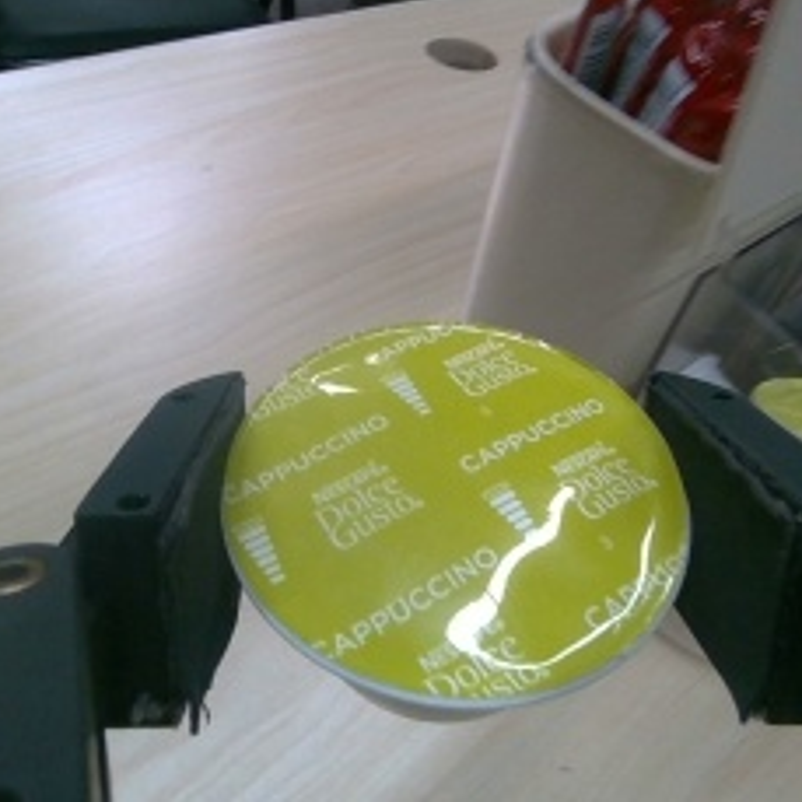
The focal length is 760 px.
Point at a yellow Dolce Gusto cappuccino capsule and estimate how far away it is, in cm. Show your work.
Position in the image: (457, 520)
Endpoints: (225, 521), (688, 521)
Apparent size = 688 - 225 = 463 px
Actual size ≈ 4.6 cm
Distance = focal length × actual size / apparent size = 760 × 4.6 / 463 = 7.6 cm
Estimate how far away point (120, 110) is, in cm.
40.6
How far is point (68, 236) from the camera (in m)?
0.33
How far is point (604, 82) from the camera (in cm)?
19.1
